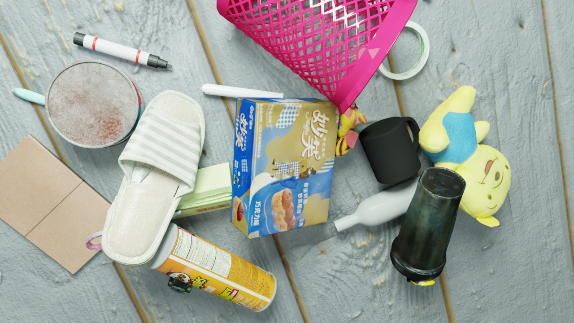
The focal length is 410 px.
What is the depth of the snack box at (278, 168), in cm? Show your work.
Edge pixels: (282, 98), (282, 232)
Actual size parallel to the image plane ≈ 21.2 cm
Apparent size = 232 − 98 = 134 px
Distance = focal length × actual size / apparent size = 410 × 21.2 / 134 = 64.9 cm
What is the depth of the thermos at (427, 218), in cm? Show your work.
Edge pixels: (441, 167), (411, 281)
Actual size parallel to the image plane ≈ 19.7 cm
Apparent size = √((441 − 411)² + (281 − 167)²) = 118 px
Distance = focal length × actual size / apparent size = 410 × 19.7 / 118 = 68.4 cm
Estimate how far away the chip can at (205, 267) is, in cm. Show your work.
Edge pixels: (160, 245), (273, 300)
Actual size parallel to the image plane ≈ 20.8 cm
Apparent size = √((273 − 160)² + (300 − 245)²) = 126 px
Distance = focal length × actual size / apparent size = 410 × 20.8 / 126 = 67.7 cm
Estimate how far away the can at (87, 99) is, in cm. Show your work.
Edge pixels: (44, 104), (141, 104)
Actual size parallel to the image plane ≈ 14.6 cm
Apparent size = 141 − 44 = 97 px
Distance = focal length × actual size / apparent size = 410 × 14.6 / 97 = 61.7 cm
